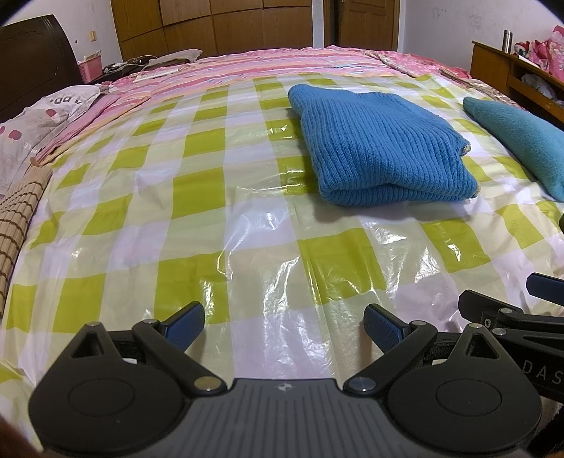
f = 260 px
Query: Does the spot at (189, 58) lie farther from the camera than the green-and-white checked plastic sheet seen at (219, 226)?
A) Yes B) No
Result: A
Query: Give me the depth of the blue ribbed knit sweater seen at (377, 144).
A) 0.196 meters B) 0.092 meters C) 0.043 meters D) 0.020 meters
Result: A
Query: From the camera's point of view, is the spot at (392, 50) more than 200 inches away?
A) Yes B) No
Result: B
